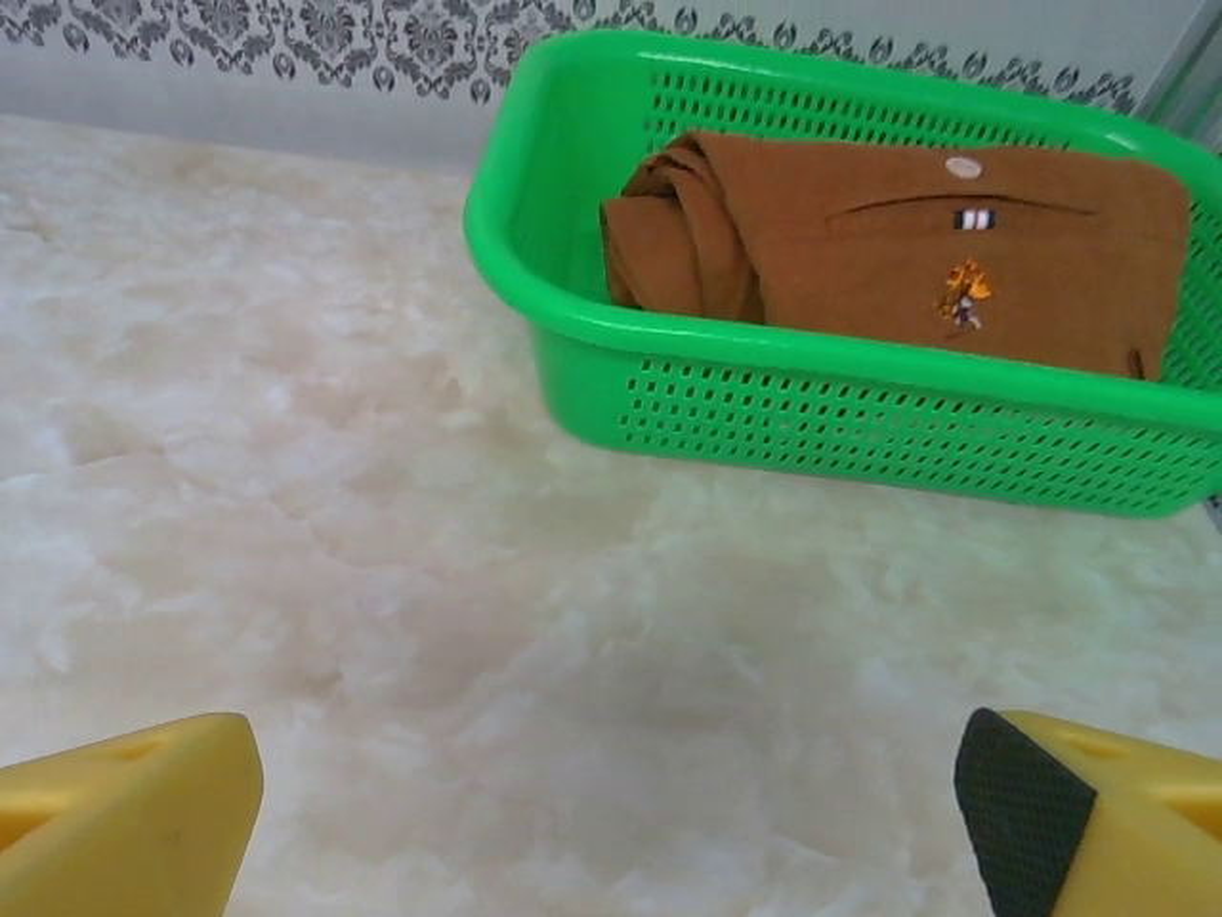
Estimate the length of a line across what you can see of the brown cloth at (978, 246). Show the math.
Real span: about 25.8 cm
Edge pixels: (617, 196), (1179, 275)
Apparent span = sqrt((1179 - 617)^2 + (275 - 196)^2) = 568 px
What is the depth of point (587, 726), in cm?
25.0
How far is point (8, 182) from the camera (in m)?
0.410
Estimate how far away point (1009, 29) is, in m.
0.443
